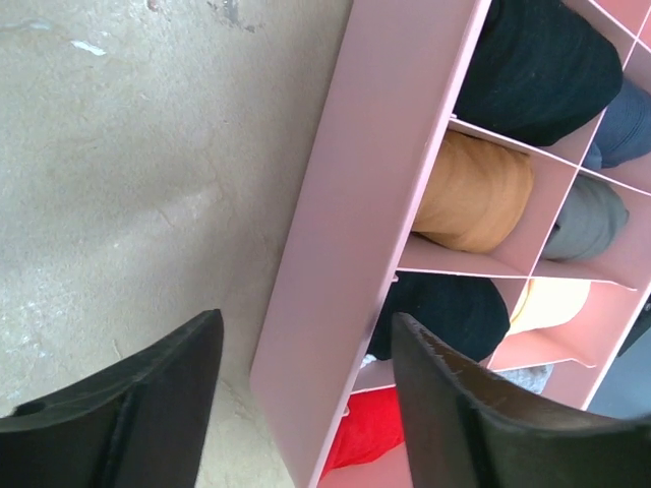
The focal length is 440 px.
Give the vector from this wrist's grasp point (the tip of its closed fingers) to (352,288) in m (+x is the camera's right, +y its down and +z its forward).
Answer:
(0.016, -0.009, 0.013)

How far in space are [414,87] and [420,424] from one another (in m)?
0.102

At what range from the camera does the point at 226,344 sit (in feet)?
0.758

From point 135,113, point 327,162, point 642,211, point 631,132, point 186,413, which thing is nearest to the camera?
point 186,413

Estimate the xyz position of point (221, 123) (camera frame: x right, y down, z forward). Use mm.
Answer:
(-44, -51, 185)

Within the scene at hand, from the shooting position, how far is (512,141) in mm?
190

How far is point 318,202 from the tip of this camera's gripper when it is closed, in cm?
6.1

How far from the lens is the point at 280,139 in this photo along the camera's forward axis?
201 mm

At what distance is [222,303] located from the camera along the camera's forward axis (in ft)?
0.721

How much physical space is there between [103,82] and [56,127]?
23mm

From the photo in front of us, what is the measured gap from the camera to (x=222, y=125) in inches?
7.29

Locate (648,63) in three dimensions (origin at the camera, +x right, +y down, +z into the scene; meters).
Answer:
(0.171, -0.095, 0.229)

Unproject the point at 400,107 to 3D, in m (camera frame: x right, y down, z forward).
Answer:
(0.025, -0.047, 0.149)

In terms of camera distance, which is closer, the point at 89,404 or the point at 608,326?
the point at 89,404

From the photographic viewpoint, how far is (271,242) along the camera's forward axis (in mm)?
220

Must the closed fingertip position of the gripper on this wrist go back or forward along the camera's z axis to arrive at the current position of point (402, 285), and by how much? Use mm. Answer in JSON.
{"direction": "forward", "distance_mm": 45}

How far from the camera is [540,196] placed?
0.733 ft

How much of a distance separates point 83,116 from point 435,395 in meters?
0.151

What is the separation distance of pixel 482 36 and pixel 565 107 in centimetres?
6.5

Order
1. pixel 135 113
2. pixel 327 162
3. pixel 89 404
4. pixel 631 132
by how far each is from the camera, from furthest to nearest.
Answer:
pixel 631 132, pixel 327 162, pixel 135 113, pixel 89 404

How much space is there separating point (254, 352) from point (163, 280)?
0.234 ft

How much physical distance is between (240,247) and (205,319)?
0.084m

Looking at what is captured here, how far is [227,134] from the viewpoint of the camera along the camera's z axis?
188 mm

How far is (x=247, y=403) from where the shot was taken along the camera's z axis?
0.256 m

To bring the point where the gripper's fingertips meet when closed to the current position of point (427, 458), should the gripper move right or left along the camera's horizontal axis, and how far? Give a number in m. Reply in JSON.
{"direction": "right", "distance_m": 0.030}

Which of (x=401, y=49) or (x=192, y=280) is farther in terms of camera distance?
(x=192, y=280)

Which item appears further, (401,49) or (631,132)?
(631,132)
